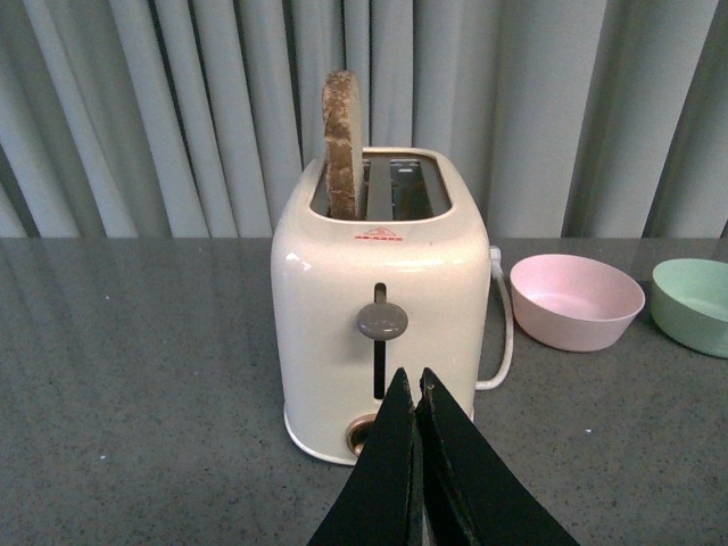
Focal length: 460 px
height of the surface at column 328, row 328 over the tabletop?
0.121 m
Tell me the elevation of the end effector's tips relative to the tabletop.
0.190 m
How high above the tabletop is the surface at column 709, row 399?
0.000 m
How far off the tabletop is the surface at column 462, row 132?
0.136 m
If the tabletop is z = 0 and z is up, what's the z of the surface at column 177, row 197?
0.059 m
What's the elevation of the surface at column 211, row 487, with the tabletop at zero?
0.000 m
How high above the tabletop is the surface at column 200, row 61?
0.219 m
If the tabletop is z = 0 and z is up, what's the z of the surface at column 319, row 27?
0.252 m
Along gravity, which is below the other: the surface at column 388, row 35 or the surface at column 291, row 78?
the surface at column 291, row 78
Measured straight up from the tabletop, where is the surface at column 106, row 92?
0.186 m
